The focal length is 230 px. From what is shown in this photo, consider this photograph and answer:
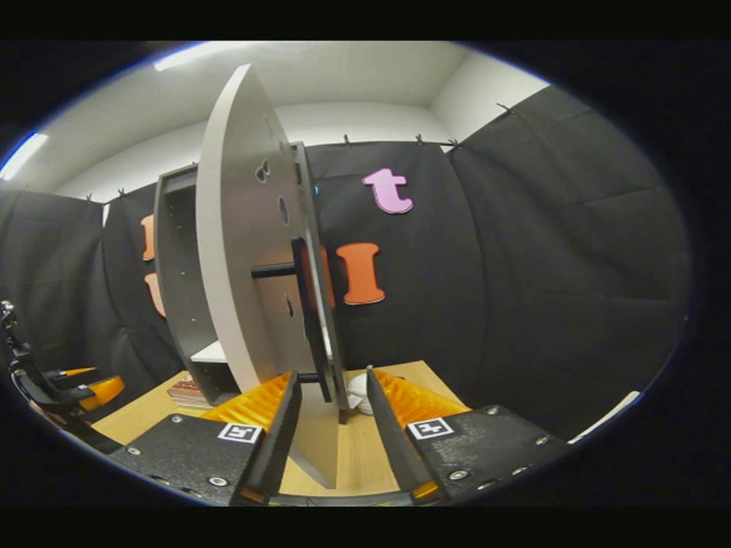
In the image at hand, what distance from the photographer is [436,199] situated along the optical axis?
960 millimetres

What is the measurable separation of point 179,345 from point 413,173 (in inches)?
46.56

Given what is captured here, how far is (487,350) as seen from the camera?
0.975m

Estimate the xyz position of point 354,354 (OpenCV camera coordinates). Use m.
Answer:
(-0.039, 0.388, 0.937)

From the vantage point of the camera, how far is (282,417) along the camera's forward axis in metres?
0.082

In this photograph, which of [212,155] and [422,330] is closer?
[212,155]

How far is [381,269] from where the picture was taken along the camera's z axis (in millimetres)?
944

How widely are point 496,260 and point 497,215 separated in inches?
9.73

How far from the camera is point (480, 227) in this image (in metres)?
0.959

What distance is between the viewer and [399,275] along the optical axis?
3.119ft

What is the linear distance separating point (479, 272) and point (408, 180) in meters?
0.564

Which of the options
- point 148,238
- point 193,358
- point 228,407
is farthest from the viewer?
point 148,238

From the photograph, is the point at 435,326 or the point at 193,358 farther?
the point at 435,326

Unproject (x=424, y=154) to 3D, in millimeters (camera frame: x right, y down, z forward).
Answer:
(327, -680, 960)

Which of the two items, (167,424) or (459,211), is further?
(459,211)

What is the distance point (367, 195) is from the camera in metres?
0.940

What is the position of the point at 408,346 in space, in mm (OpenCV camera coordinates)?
(200, 354, 959)

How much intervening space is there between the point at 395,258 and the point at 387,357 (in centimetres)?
48.2

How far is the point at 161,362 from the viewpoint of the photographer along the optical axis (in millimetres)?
797

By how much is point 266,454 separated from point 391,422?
0.191 ft

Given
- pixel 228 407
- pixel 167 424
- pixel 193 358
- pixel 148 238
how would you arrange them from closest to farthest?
pixel 167 424 → pixel 228 407 → pixel 193 358 → pixel 148 238

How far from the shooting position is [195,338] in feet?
1.775

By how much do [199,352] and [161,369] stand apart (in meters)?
0.770
